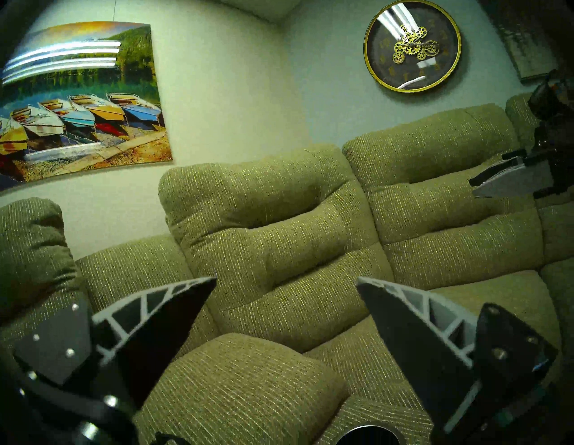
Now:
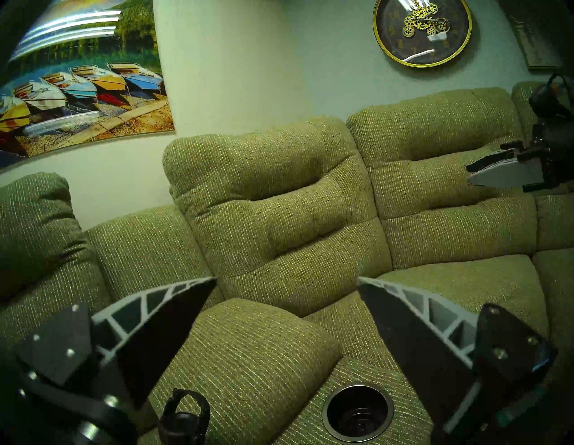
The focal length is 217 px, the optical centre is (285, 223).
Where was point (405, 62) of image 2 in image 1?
[396, 89]
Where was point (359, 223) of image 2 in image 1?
[361, 249]
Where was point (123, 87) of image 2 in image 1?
[122, 117]
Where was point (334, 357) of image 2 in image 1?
[340, 396]
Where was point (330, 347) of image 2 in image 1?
[335, 386]
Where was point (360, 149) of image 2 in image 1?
[357, 175]
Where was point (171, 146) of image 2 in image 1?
[167, 174]
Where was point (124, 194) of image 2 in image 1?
[119, 223]
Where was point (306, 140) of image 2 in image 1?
[302, 167]
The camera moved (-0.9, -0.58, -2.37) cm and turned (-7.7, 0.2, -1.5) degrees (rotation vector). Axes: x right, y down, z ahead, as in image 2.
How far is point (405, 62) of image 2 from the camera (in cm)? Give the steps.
In image 1: (396, 89)
Lens distortion: too large to triangulate
Depth by eye ~ 107.9 cm
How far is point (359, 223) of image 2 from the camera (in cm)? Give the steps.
In image 1: (361, 249)
Lens distortion: small
Corrected for the turn = (361, 249) rotated by (7.7, -0.2, 1.5) degrees = (359, 222)
Parallax in y = 222 - 223 = -1 px, too small to triangulate
Depth by eye ~ 79.1 cm
